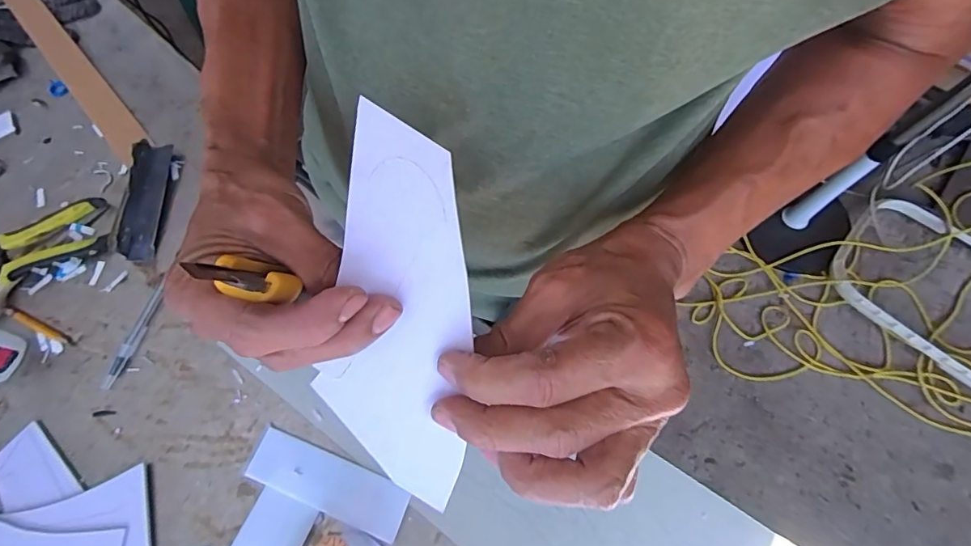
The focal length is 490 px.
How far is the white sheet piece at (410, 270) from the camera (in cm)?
22.1
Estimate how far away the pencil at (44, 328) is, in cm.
47.8
